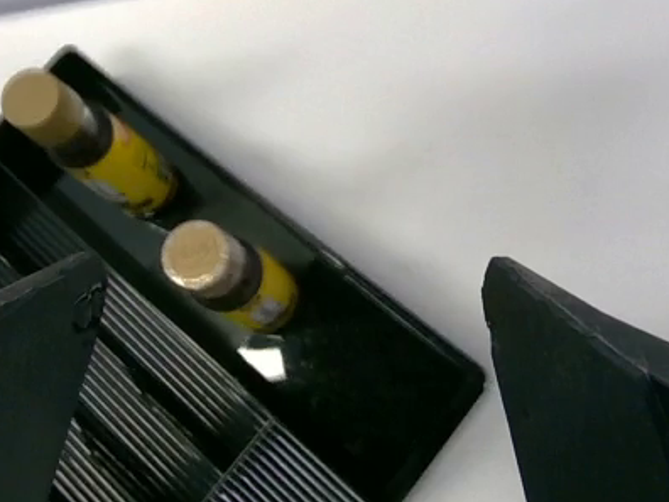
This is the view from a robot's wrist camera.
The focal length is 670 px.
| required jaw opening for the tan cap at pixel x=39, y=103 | 3.6 cm. |
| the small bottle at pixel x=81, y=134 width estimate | 3.5 cm. |
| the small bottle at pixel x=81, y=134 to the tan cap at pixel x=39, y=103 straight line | 2.9 cm. |
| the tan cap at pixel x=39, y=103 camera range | 29.3 cm. |
